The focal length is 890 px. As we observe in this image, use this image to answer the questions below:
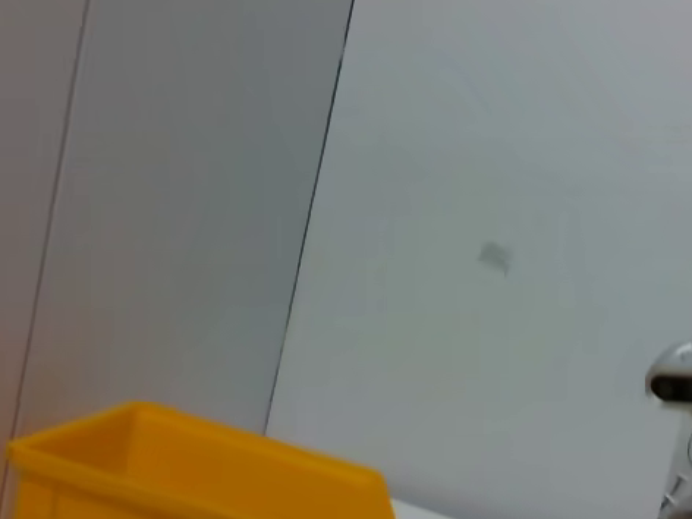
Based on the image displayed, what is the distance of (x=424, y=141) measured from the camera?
2.945 ft

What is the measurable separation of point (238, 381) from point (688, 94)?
0.499m

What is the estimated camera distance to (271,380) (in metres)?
0.941

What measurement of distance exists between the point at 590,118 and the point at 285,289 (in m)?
0.344

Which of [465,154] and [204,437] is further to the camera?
[465,154]

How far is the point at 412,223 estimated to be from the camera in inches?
35.55

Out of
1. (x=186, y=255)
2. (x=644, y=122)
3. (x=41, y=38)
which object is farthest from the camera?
(x=644, y=122)

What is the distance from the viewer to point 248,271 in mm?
825

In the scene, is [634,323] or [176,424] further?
[634,323]

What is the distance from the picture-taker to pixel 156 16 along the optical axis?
605 millimetres

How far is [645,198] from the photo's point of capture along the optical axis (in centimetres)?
84.1

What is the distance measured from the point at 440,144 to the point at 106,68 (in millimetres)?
407

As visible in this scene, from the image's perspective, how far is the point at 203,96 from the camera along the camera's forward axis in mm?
684

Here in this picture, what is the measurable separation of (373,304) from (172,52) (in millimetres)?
374

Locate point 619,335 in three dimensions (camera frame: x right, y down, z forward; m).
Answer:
(0.261, 0.072, 0.851)

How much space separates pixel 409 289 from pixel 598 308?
185 mm

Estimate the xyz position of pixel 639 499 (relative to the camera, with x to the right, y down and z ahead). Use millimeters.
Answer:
(281, 230, 851)

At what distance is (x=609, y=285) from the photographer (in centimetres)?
85.2

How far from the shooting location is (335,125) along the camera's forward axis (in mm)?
923

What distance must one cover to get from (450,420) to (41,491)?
0.489 meters

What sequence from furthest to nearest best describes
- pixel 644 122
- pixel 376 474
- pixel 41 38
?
1. pixel 644 122
2. pixel 376 474
3. pixel 41 38

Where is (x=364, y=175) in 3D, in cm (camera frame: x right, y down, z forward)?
(1.9, -8.6, 91.6)

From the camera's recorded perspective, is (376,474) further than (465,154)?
No
